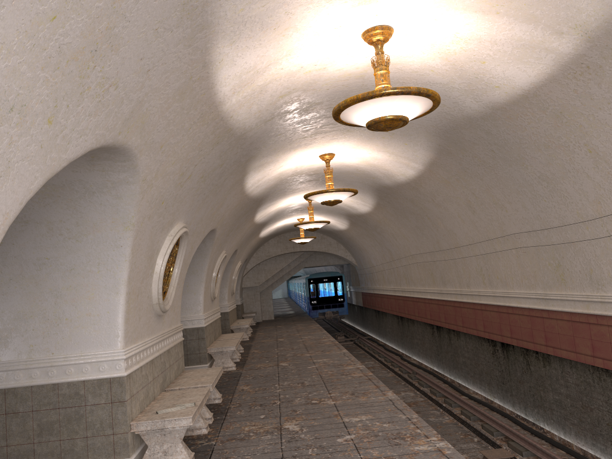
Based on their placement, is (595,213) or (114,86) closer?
(114,86)

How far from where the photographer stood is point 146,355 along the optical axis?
19.9ft

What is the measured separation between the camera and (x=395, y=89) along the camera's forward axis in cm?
446

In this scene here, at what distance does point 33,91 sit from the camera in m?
2.55

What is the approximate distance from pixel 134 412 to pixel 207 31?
12.5ft

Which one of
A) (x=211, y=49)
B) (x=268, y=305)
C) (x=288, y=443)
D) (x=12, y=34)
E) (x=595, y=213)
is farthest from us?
(x=268, y=305)

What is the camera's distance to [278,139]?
25.4 ft

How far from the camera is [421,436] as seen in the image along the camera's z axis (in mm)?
5572

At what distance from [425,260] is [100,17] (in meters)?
11.9

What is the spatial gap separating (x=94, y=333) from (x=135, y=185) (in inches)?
64.2

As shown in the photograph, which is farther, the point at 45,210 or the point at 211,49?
the point at 45,210

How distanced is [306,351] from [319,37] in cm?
960

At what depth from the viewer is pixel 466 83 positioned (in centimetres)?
601

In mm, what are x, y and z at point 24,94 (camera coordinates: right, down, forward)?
(-1325, -635, 2498)

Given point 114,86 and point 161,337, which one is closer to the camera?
point 114,86

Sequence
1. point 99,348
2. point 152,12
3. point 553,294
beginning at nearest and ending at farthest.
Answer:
point 152,12 → point 99,348 → point 553,294

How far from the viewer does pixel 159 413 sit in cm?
551

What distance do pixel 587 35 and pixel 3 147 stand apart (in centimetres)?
442

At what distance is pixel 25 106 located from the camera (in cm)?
255

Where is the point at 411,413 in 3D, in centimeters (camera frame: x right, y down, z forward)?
(129, 226, 649)

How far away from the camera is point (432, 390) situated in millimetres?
11784

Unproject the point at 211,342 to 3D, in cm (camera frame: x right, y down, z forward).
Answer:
(-215, 256, 1204)

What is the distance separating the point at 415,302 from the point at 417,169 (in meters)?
6.72
